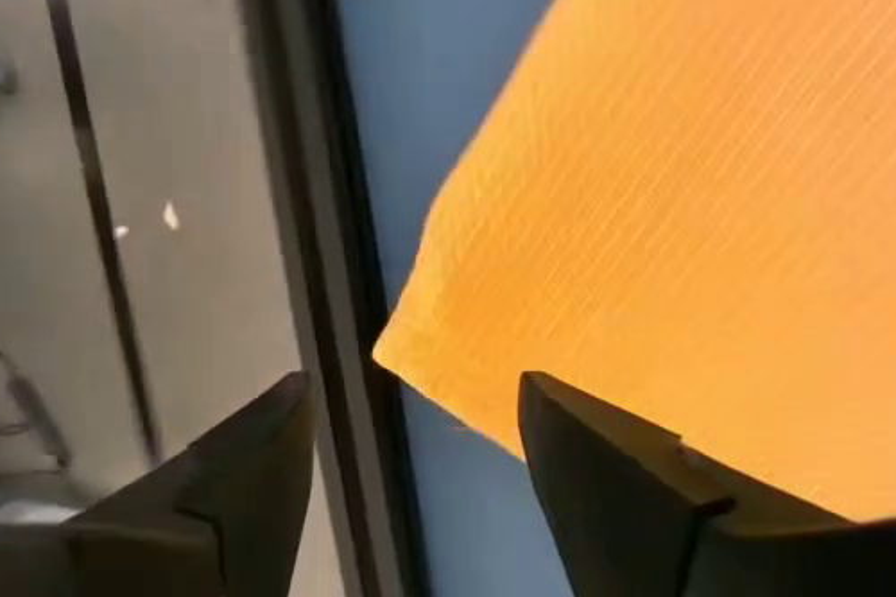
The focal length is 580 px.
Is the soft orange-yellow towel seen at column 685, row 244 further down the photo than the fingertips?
No.
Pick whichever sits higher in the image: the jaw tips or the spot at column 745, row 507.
The jaw tips are higher in the image.
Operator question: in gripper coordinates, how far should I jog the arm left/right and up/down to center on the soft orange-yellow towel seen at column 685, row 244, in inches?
Move 2.2 in right and 0.9 in up.
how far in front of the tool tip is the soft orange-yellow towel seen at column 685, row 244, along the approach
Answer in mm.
Around 23 mm to go.
